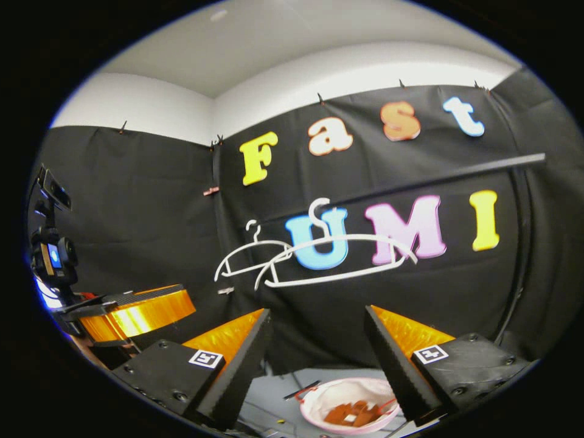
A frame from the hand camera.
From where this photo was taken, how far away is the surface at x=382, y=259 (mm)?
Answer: 778
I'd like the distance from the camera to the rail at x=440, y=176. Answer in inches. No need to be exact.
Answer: 26
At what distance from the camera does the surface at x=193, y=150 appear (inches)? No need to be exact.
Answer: 44
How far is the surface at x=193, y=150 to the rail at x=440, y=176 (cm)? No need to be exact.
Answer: 144
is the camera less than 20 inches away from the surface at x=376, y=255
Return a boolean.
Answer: false
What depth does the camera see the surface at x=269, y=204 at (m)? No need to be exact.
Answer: 1.04
